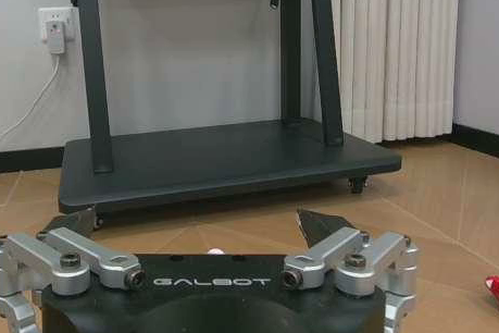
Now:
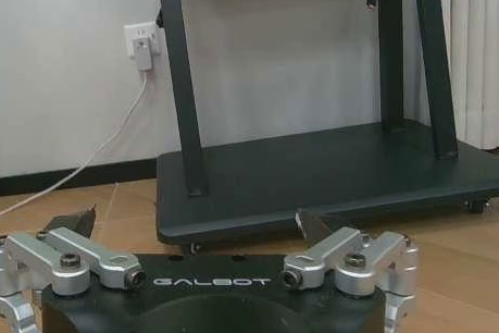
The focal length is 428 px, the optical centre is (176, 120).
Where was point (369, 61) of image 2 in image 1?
[271, 62]
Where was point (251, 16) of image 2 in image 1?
[165, 10]
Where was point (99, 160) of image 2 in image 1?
[3, 146]
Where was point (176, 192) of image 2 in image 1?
[82, 170]
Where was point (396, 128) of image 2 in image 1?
[293, 123]
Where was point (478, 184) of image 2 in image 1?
[359, 163]
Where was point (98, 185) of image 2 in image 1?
[0, 173]
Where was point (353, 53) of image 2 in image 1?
[258, 54]
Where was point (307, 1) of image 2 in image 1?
[218, 1]
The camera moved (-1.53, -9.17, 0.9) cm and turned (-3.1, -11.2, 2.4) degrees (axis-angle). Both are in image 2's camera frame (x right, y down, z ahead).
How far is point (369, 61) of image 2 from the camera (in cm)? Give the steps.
Match in image 1: (271, 62)
Lens distortion: small
Without the rotation = (271, 62) rotated by (3.1, 11.2, -2.4) degrees = (362, 27)
Shift in y = 27 - 61 = -34 px
Pixels from centre = 27 - 120 = -93 px
Depth = (focal length * move down - pixels from centre * move ahead) / shift = (428 * (-9.17) - (-93) * 0.9) / (-34) = (-3924.76 - (-83.7)) / (-34) = -3841.06 / (-34) = 113.0 cm
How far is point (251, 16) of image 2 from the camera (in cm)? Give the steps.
Match in image 1: (165, 10)
Lens distortion: small
Without the rotation = (165, 10) rotated by (3.1, 11.2, -2.4) degrees = (245, -18)
Shift in y = -18 - 16 = -34 px
Pixels from centre = -18 - 120 = -138 px
Depth = (focal length * move down - pixels from centre * move ahead) / shift = (428 * (-9.17) - (-138) * 0.9) / (-34) = (-3924.76 - (-124.2)) / (-34) = -3800.56 / (-34) = 111.8 cm
